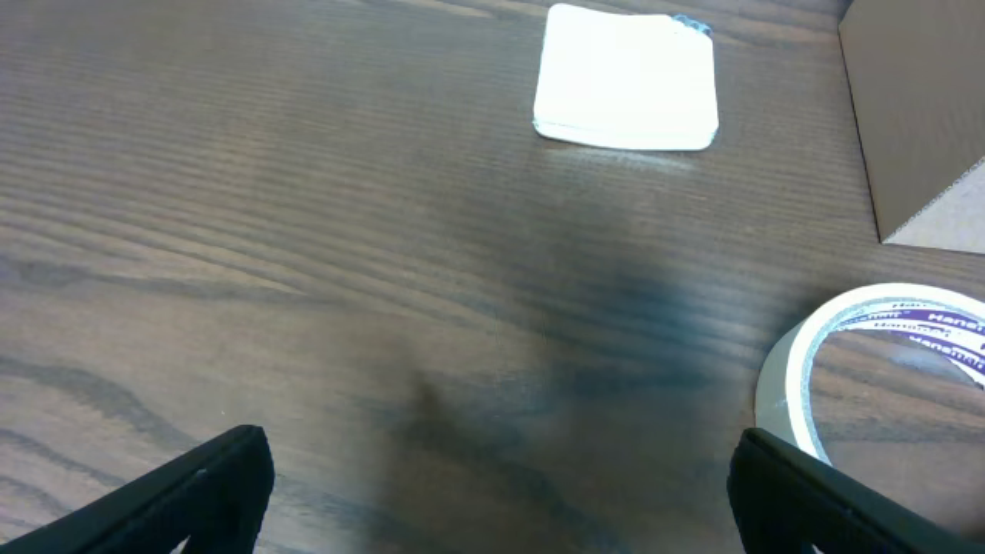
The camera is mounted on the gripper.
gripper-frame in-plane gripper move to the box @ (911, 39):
Right by 16.2 cm and up by 7.1 cm
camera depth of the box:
19.3 cm
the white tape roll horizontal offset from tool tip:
Right by 14.4 cm
